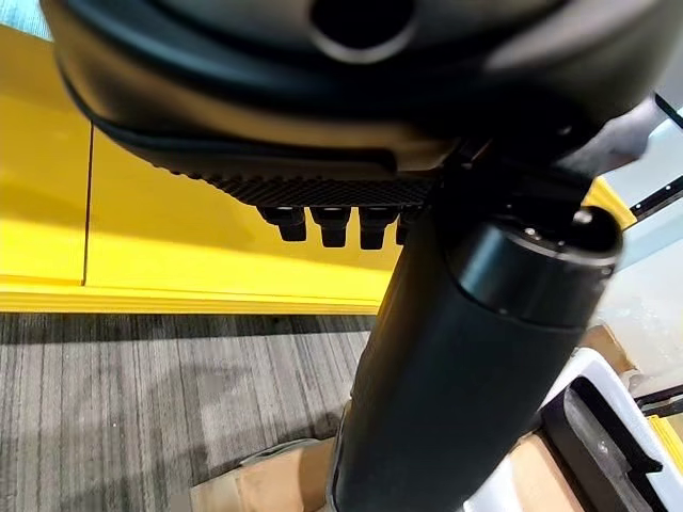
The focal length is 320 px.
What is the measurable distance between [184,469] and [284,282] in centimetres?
34.0

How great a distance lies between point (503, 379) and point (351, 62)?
74mm

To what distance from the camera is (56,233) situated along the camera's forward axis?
1.275 ft

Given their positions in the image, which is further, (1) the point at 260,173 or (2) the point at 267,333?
(2) the point at 267,333

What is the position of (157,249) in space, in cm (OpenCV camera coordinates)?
(-28.1, -2.8, 45.6)

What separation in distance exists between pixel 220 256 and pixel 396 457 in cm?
47.8

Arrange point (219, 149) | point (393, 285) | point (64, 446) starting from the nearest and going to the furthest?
1. point (219, 149)
2. point (393, 285)
3. point (64, 446)

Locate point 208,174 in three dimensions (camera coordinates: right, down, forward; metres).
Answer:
(-0.033, -0.021, 0.072)

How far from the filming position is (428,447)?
0.09 m

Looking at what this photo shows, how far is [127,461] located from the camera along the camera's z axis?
48.7cm

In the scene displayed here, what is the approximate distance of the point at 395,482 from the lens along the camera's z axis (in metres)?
0.10

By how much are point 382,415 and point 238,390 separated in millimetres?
625

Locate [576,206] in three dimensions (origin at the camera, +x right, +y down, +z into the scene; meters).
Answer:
(0.048, -0.014, 0.070)

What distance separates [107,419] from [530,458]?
0.61 metres

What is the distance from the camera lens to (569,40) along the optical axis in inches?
1.68

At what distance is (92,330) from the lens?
1.842ft

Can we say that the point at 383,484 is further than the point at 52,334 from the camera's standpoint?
No

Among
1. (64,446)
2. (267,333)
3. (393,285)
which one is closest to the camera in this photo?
(393,285)

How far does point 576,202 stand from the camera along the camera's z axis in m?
0.07

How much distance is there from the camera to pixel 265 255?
1.865 feet

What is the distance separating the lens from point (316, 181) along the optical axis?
0.08 meters

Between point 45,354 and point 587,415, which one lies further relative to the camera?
point 45,354
